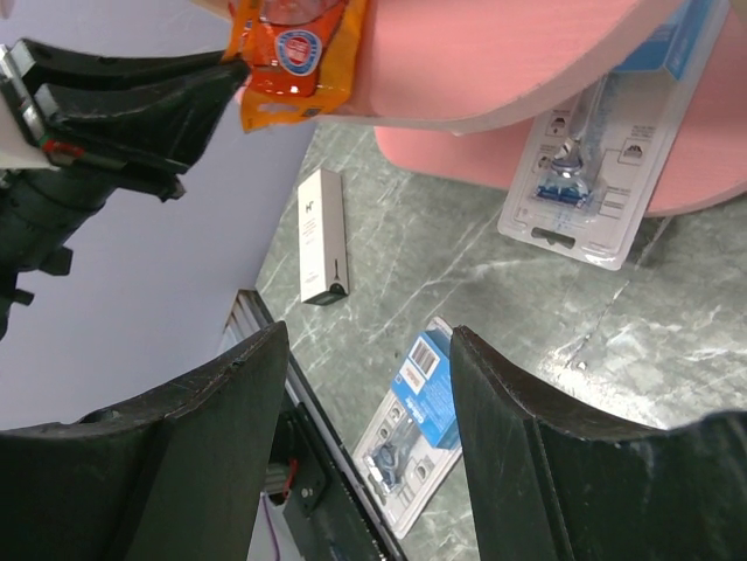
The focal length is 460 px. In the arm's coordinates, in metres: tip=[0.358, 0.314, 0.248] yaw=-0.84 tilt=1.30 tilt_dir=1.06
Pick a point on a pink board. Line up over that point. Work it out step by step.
Pink board: at (704, 174)
Going straight down, the gripper lands at: (654, 369)
Gap right in the image ≈ 0.054 m
Gap up in the image ≈ 0.105 m
Image right, in the arm's axes = (cos(yaw), sin(yaw)) = (cos(-0.84), sin(-0.84)) = (0.667, -0.745)
Image up, in the arm's axes = (-sin(yaw), cos(yaw)) = (0.745, 0.667)
Move = gap right × image right + gap up × image up = 0.054 × (0.667, -0.745) + 0.105 × (0.745, 0.667) = (0.114, 0.030) m
Target = tip + move = (0.358, 0.314) + (0.114, 0.030) = (0.472, 0.344) m
Distance to move = √(0.114² + 0.030²) = 0.118 m
Already lined up (within 0.02 m)? 0.118 ≥ 0.02, so no
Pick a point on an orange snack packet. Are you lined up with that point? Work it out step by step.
Orange snack packet: at (297, 43)
Going straight down, the gripper lands at: (654, 369)
Gap right in the image ≈ -0.058 m
Gap up in the image ≈ 0.155 m
Image right, in the arm's axes = (cos(yaw), sin(yaw)) = (cos(-0.84), sin(-0.84)) = (0.667, -0.745)
Image up, in the arm's axes = (-sin(yaw), cos(yaw)) = (0.745, 0.667)
Move = gap right × image right + gap up × image up = -0.058 × (0.667, -0.745) + 0.155 × (0.745, 0.667) = (0.077, 0.147) m
Target = tip + move = (0.358, 0.314) + (0.077, 0.147) = (0.435, 0.461) m
Distance to move = √(0.077² + 0.147²) = 0.166 m
Lined up (within 0.02 m)? 0.166 ≥ 0.02, so no
